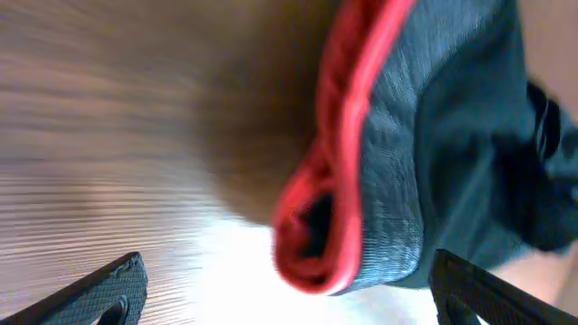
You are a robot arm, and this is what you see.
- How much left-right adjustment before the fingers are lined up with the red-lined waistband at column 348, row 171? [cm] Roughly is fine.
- right: 2 centimeters
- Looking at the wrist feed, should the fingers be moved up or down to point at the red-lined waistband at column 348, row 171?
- up
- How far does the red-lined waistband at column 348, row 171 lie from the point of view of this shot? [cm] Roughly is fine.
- ~11 centimeters
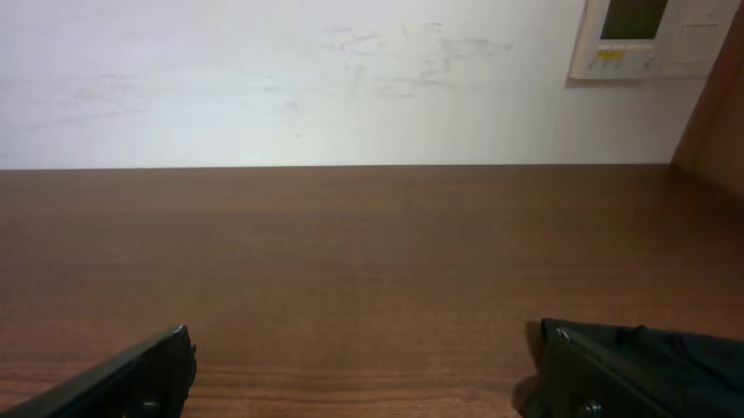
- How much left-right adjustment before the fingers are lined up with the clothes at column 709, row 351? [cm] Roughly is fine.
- right: 26 centimeters
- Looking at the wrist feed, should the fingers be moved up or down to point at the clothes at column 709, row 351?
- down
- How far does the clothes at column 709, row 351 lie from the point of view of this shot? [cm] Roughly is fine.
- ~28 centimeters
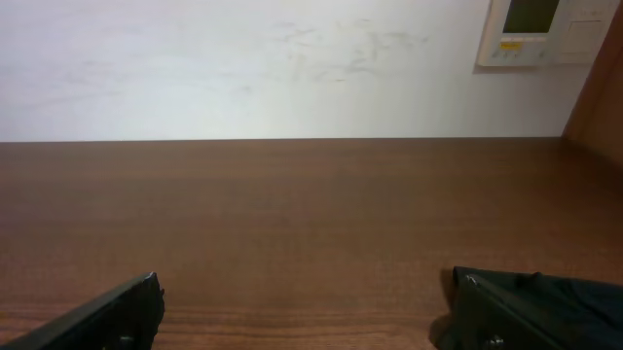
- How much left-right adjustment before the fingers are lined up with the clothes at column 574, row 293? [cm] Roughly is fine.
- right: 25 centimeters
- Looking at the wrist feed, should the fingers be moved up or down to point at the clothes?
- down
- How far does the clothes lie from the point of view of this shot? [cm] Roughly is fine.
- ~29 centimeters
